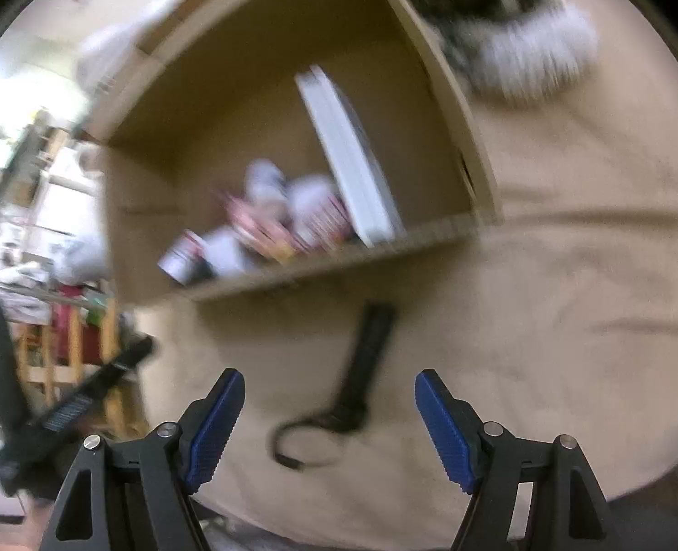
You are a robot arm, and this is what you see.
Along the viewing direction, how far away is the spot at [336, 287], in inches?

Depth: 7.8 inches.

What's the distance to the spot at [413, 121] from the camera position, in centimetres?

Around 17.5 centimetres.

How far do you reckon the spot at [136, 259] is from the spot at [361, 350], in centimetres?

That's roughly 22.2 centimetres.

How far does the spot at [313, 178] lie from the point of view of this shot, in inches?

I'd estimate 8.3 inches.

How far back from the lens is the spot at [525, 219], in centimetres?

The spot at [525, 219] sits about 14.8 centimetres away.

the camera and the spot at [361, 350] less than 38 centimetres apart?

Yes.

